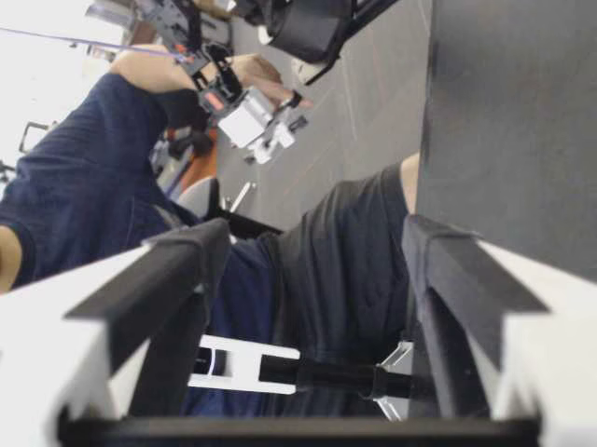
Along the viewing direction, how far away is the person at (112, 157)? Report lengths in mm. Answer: 743 millimetres
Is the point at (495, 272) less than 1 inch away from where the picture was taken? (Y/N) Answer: N
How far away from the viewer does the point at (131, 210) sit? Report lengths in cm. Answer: 71.3 centimetres
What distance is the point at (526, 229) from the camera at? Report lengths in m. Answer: 0.425 metres
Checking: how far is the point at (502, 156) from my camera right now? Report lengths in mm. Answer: 463 millimetres
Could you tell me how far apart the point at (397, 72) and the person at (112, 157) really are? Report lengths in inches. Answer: 53.1 inches
